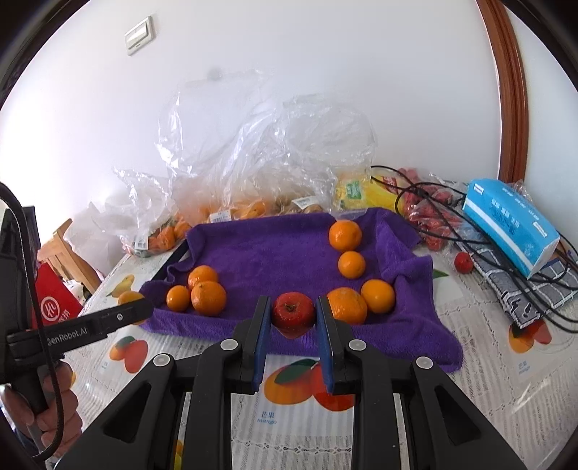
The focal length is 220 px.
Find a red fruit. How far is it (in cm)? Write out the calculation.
Position in the image: (293, 310)
Edges: (277, 297), (309, 329)
Apparent size = sqrt((309 - 277)^2 + (329 - 297)^2) = 45 px
Actual size ≈ 2.3 cm
Distance = focal length * actual size / apparent size = 220 * 2.3 / 45 = 11.2 cm
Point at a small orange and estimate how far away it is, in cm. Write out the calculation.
Position in the image: (344, 232)
Edges: (328, 236), (361, 236)
Apparent size = 361 - 328 = 33 px
Actual size ≈ 4.4 cm
Distance = focal length * actual size / apparent size = 220 * 4.4 / 33 = 29.3 cm
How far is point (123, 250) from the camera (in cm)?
45.4
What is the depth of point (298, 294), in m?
0.116
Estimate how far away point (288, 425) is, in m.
0.137
